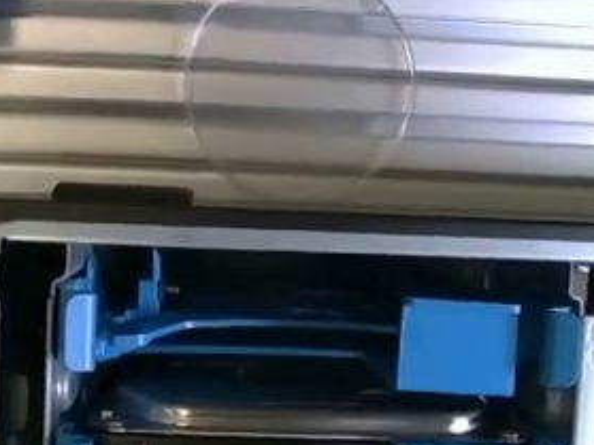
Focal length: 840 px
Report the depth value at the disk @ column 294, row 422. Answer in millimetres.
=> Approximately 189 mm.
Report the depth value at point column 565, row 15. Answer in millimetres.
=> Approximately 357 mm.
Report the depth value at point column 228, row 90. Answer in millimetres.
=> Approximately 339 mm.
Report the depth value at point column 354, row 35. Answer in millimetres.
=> Approximately 345 mm.
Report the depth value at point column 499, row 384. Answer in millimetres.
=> Approximately 189 mm.
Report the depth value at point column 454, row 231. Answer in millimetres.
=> Approximately 173 mm.
